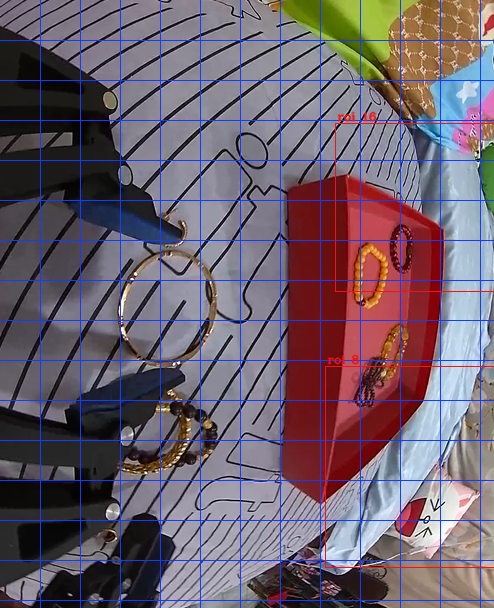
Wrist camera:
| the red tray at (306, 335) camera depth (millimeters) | 173 |
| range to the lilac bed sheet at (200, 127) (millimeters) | 132 |
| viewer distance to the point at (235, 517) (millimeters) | 191 |
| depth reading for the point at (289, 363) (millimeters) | 190 |
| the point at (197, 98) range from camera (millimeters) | 126 |
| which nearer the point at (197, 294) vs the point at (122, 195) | point at (122, 195) |
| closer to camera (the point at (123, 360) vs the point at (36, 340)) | point at (36, 340) |
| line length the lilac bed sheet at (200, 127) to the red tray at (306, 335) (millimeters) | 145 |
